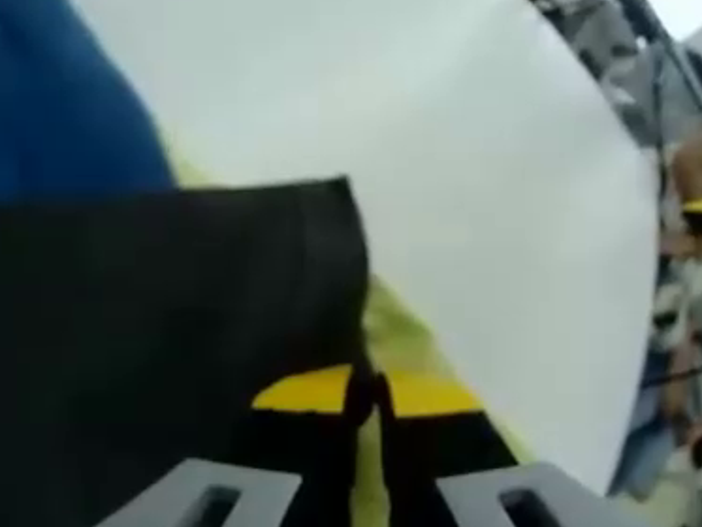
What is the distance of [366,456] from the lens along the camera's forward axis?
130mm

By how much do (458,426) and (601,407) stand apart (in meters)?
0.206

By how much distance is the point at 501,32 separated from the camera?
0.316 metres

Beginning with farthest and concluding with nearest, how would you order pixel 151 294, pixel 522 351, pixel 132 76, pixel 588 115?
pixel 588 115, pixel 522 351, pixel 132 76, pixel 151 294

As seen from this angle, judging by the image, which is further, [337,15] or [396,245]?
[337,15]

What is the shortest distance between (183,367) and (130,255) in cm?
3.4

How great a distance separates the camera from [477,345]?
177 millimetres

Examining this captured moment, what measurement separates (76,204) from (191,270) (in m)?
0.041

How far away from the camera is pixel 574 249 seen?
0.250 metres

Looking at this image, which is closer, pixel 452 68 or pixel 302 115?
pixel 302 115

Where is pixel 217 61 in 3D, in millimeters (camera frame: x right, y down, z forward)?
(-60, -87, 153)

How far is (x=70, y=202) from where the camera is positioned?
9.5cm

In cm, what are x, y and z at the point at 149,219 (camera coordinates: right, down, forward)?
(-5.9, -1.1, 10.6)

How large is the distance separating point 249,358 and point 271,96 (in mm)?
112

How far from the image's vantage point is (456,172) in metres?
0.208

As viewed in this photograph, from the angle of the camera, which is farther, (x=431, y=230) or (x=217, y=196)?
(x=431, y=230)

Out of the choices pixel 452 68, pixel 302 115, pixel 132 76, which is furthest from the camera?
pixel 452 68

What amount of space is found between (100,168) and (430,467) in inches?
4.59

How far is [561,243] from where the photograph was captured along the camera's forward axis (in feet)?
0.795

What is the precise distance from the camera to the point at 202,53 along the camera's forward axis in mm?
150

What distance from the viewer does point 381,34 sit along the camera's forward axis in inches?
8.52

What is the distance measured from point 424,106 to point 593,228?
176 millimetres

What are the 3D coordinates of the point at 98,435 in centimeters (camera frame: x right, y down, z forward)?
(-6.7, 4.9, 8.5)
